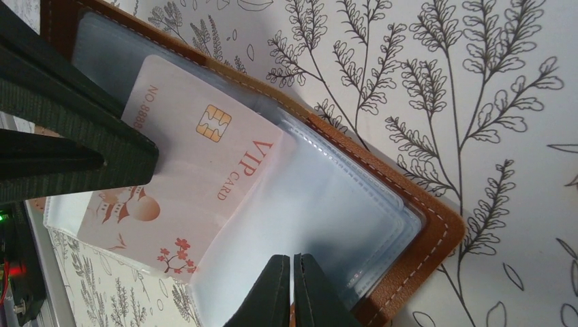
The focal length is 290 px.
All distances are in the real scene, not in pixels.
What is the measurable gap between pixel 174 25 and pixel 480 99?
0.470 ft

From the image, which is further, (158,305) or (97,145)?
(158,305)

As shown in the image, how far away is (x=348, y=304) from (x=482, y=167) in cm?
5.4

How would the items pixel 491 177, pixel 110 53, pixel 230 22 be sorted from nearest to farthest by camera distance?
pixel 491 177 < pixel 110 53 < pixel 230 22

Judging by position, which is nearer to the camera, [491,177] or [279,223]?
[491,177]

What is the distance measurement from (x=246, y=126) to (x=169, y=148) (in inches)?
1.11

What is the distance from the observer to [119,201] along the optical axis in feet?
0.364

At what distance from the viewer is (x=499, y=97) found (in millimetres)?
71

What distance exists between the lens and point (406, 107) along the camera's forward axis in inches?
3.29

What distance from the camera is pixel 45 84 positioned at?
0.078 meters

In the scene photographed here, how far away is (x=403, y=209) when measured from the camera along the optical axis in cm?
8.0

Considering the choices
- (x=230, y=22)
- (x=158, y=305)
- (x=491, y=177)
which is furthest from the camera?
(x=158, y=305)

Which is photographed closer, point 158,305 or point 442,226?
point 442,226

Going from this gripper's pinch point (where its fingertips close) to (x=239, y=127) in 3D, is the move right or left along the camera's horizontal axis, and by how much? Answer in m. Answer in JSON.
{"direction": "left", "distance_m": 0.019}

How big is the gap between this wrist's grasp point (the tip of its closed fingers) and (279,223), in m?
0.017

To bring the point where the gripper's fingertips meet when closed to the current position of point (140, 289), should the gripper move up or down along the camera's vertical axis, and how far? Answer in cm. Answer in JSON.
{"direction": "down", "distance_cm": 4.2}

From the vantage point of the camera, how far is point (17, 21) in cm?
8.5

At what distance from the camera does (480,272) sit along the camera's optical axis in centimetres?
7.4

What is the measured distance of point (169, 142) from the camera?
100 mm

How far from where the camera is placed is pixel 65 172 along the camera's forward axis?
90 millimetres

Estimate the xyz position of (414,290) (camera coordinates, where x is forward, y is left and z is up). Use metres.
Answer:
(0.081, -0.035, -0.035)

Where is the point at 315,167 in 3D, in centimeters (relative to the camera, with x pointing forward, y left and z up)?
(9.5, -0.8, 0.0)

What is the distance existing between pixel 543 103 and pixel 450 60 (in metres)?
0.023

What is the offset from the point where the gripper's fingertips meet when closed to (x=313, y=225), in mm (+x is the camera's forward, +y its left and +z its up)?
(1, -6, 15)

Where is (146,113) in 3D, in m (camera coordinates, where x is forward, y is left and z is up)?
(0.094, 0.047, 0.017)

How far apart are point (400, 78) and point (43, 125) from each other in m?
0.101

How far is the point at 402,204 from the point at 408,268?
0.70 inches
